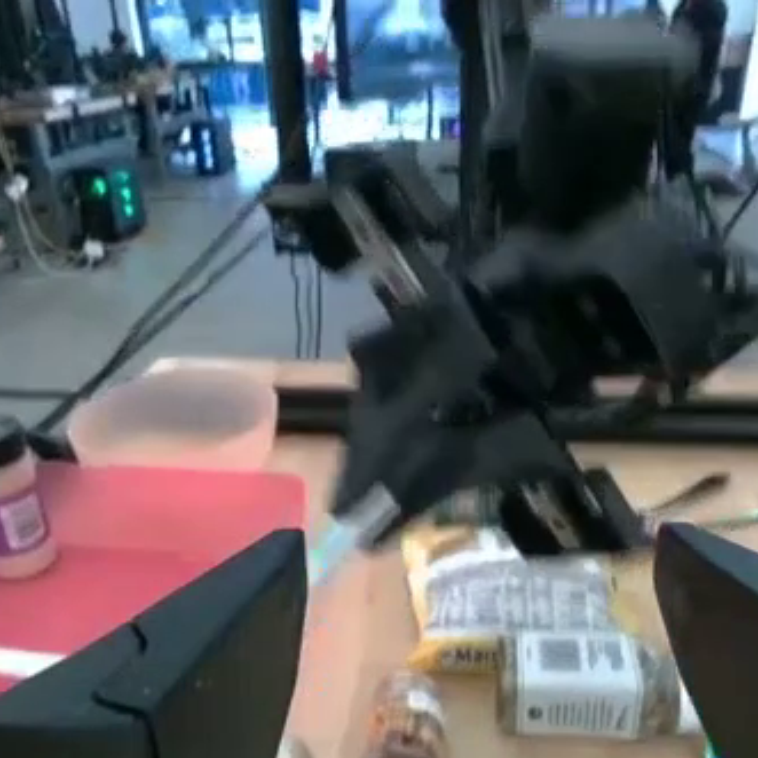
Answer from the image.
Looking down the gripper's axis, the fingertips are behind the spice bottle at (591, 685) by 21.8cm.
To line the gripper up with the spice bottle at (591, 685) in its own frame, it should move 8.5cm right and 20.6cm down.
